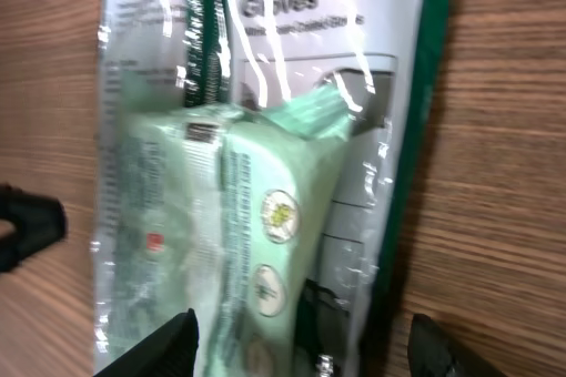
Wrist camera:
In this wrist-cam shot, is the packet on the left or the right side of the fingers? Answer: left
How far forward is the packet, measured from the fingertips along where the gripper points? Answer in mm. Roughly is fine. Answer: 47 millimetres
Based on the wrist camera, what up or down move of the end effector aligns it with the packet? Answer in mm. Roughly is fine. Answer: 66 millimetres up
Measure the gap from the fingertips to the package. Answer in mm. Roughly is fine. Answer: 74 millimetres
